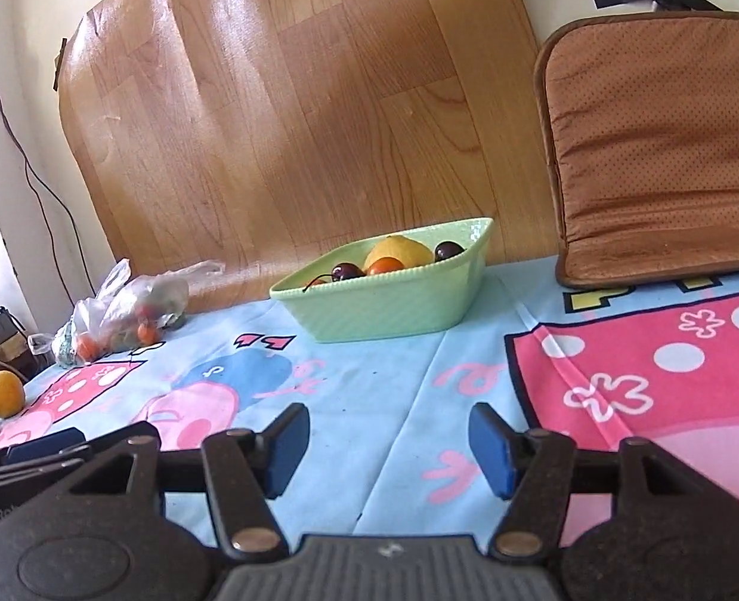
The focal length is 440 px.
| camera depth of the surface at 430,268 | 0.286 m |
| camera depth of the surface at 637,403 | 0.172 m |
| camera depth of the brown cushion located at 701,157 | 0.332 m |
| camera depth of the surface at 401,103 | 0.439 m |
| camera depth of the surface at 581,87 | 0.358 m |
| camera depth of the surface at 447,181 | 0.469 m |
